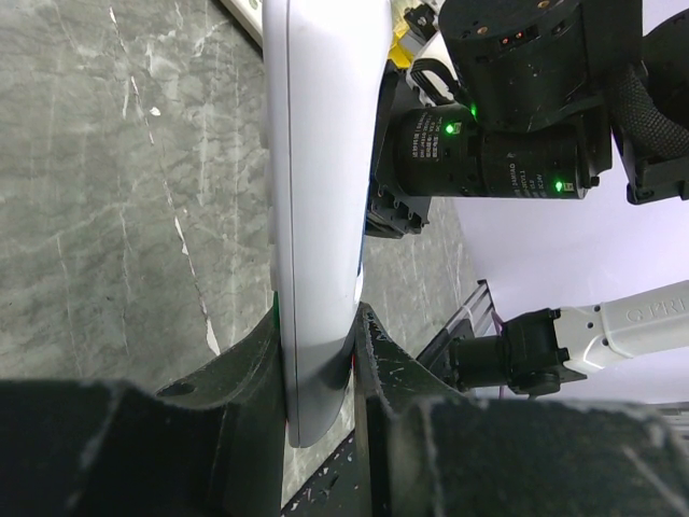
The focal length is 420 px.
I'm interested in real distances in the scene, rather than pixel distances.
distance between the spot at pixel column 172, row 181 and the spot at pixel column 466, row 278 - 567 mm.
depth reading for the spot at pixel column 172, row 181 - 249 mm.
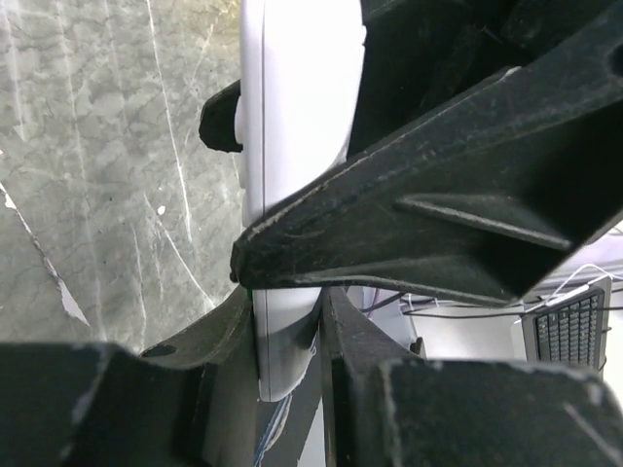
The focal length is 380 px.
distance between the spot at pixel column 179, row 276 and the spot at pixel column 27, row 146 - 116 mm.
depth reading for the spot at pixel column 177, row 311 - 255 mm.
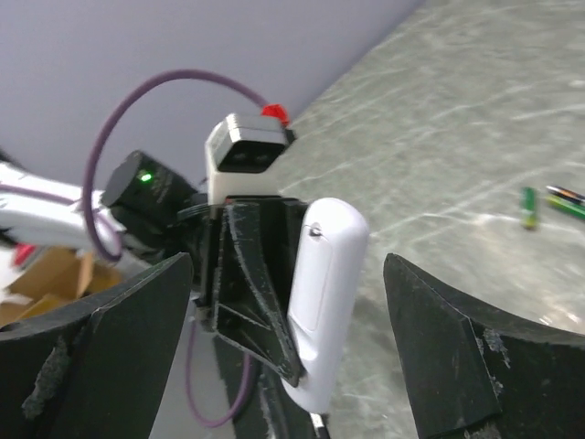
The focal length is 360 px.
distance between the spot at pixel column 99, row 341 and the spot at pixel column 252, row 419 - 409 mm.
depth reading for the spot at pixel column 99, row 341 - 82 mm.
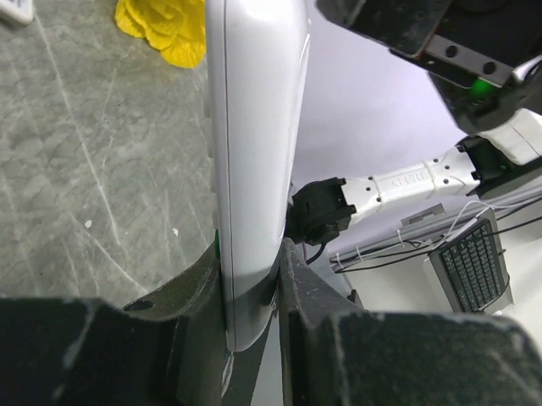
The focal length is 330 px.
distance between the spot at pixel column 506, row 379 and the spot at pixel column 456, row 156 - 524 mm.
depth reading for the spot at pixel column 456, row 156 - 480 mm.
